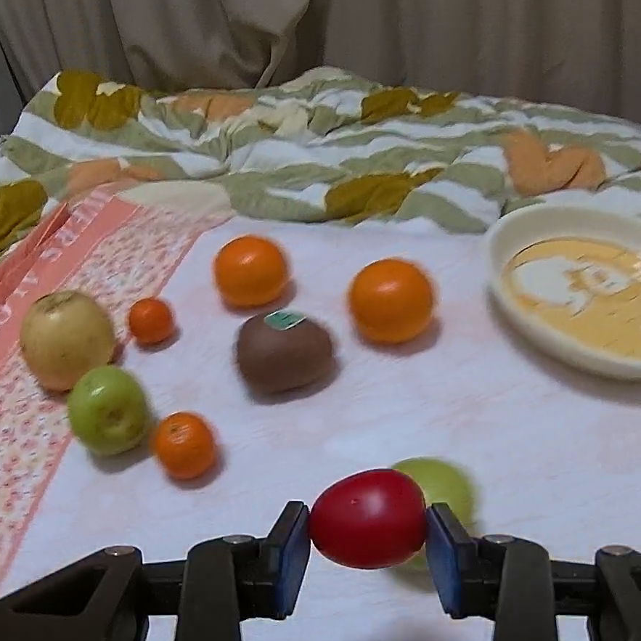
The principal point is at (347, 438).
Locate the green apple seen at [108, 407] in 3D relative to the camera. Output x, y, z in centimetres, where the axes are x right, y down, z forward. (-14.5, 1.2, 28.6)
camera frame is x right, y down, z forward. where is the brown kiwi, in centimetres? (-4.6, -2.1, 31.9)
